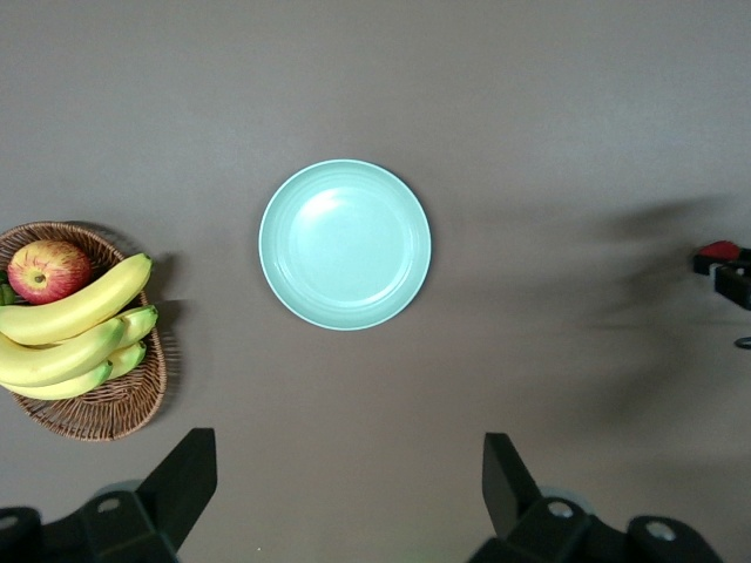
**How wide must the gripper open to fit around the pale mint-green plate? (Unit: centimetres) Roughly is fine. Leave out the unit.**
20

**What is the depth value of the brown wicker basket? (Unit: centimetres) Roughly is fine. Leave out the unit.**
59

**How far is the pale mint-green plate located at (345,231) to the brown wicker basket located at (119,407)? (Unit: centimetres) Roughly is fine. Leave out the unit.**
38

